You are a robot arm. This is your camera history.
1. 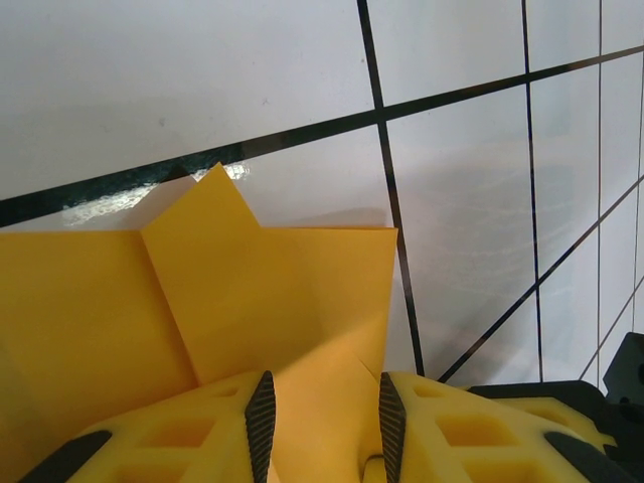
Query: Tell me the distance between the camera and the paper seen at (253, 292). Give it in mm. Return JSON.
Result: {"result_mm": 92}
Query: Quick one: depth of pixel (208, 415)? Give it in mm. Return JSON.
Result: {"result_mm": 69}
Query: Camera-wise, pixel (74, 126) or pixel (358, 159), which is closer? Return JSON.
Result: {"result": "pixel (74, 126)"}
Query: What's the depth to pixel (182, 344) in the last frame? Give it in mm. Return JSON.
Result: {"result_mm": 82}
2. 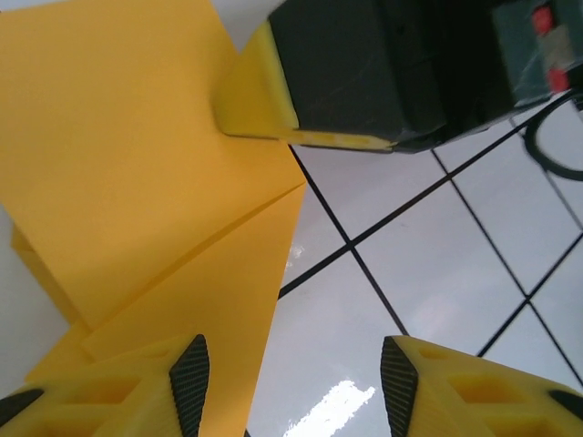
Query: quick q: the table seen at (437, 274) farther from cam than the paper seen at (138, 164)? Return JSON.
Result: {"result": true}
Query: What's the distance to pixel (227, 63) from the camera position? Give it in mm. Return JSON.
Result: {"result_mm": 140}
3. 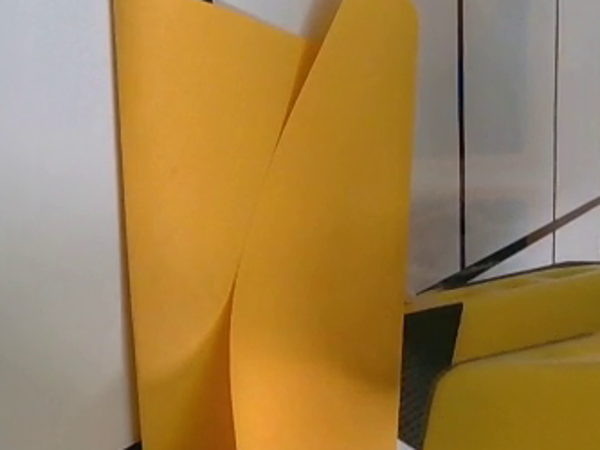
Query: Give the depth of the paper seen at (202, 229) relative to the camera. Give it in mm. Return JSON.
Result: {"result_mm": 92}
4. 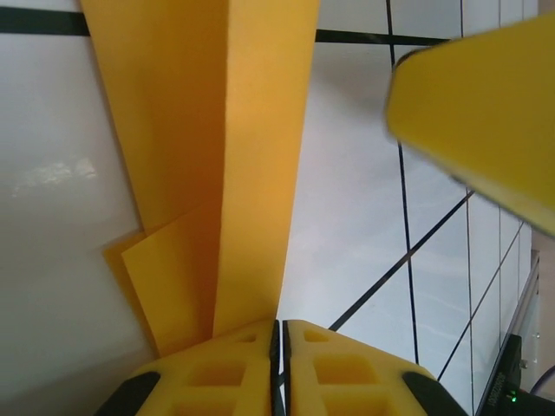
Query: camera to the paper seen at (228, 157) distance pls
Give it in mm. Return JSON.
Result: {"result_mm": 71}
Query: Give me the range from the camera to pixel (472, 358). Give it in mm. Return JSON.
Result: {"result_mm": 278}
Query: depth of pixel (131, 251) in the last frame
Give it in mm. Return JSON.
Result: {"result_mm": 68}
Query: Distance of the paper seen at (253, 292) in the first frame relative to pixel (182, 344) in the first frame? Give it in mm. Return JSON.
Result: {"result_mm": 19}
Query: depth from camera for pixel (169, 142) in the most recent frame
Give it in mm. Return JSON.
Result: {"result_mm": 69}
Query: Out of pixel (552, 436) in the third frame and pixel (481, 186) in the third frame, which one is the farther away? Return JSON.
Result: {"result": "pixel (481, 186) in the third frame"}
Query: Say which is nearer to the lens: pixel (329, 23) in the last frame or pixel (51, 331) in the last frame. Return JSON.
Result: {"result": "pixel (51, 331) in the last frame"}
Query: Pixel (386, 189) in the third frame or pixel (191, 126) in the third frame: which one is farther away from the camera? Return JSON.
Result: {"result": "pixel (386, 189) in the third frame"}
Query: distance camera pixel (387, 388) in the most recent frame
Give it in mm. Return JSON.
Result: {"result_mm": 58}
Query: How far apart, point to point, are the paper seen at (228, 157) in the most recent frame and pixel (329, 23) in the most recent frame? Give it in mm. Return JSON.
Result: {"result_mm": 72}
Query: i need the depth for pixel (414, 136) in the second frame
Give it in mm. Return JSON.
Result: {"result_mm": 113}
